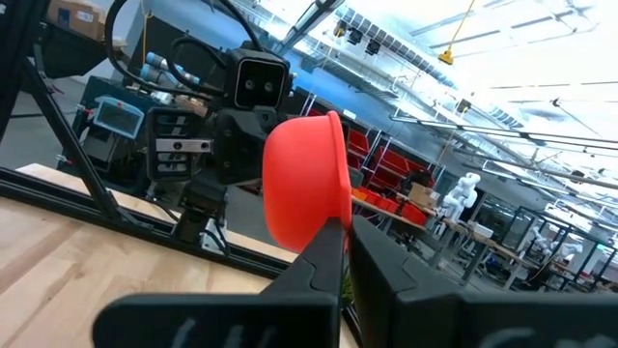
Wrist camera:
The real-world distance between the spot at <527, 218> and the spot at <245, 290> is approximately 5.69 meters.
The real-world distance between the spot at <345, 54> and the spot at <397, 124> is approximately 1.40 meters.
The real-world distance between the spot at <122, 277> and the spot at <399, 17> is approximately 4.75 meters.
